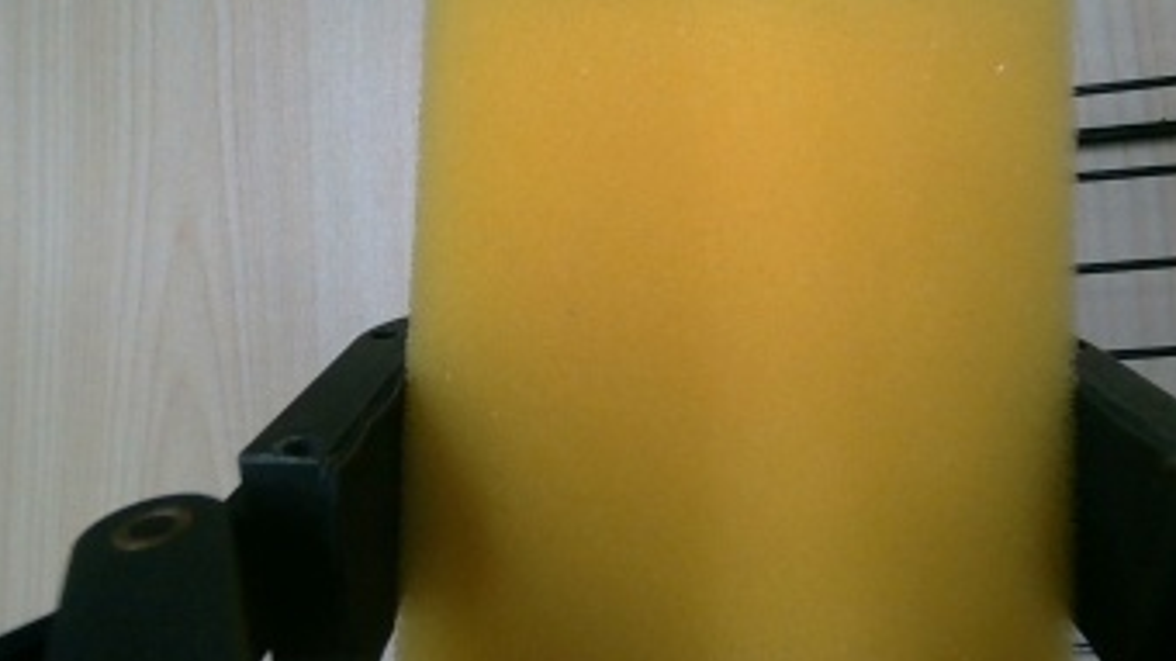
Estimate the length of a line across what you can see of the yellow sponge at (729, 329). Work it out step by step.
Physical size ~ 6.3 cm
Edges: (413, 326), (1067, 334)
Size in pixels = sqrt((1067 - 413)**2 + (334 - 326)**2) = 654 px
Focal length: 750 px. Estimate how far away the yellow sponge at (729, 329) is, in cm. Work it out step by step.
Depth = focal length * physical size / size in pixels = 750 * 6.3 / 654 = 7.2 cm
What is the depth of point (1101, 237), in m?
0.178
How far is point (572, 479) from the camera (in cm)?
7.0
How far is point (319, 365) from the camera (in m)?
0.195
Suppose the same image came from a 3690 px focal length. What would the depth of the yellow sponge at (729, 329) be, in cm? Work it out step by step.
Depth = focal length * physical size / size in pixels = 3690 * 6.3 / 654 = 35.5 cm
